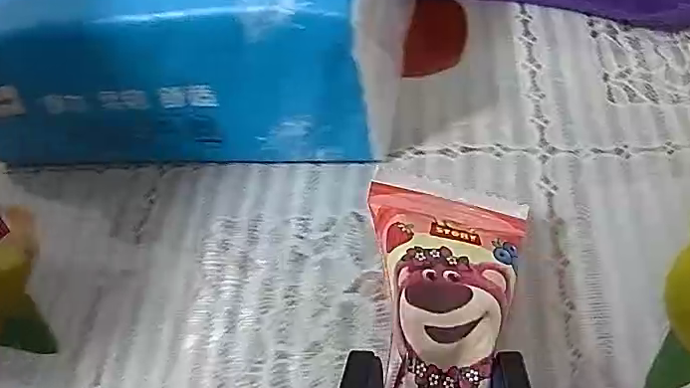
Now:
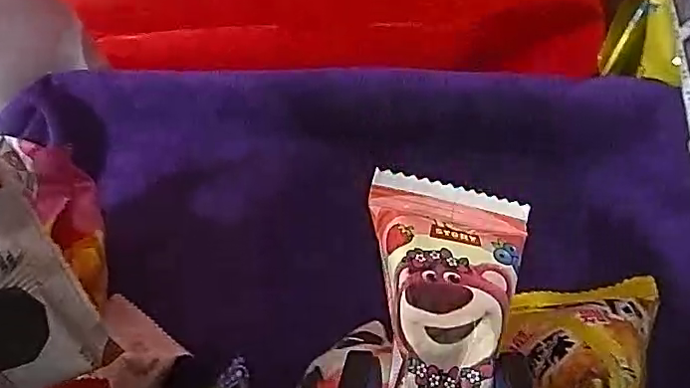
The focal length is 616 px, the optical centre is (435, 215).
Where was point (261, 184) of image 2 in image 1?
out of view
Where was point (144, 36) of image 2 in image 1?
out of view
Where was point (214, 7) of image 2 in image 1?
out of view
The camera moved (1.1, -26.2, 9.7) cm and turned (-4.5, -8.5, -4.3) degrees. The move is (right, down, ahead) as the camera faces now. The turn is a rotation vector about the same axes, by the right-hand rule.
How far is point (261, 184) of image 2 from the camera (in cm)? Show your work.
Same point in image 1: out of view, so can't triangulate
Depth by eye: about 24.1 cm
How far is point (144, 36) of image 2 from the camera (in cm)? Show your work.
Same point in image 1: out of view, so can't triangulate
Depth by eye: about 24.1 cm
